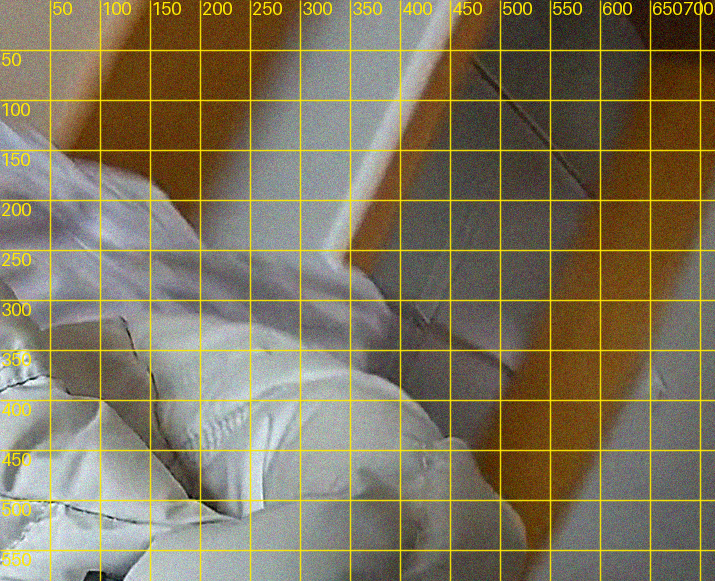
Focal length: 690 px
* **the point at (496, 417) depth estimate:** 1.74 m.
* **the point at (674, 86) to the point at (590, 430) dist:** 1.00 m.
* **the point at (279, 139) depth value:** 0.74 m.
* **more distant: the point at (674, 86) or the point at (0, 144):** The point at (674, 86).
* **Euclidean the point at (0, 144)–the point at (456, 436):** 1.44 m.
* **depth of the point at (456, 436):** 1.71 m.
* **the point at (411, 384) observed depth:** 1.53 m.
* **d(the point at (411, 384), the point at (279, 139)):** 0.90 m.
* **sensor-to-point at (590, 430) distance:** 1.58 m.
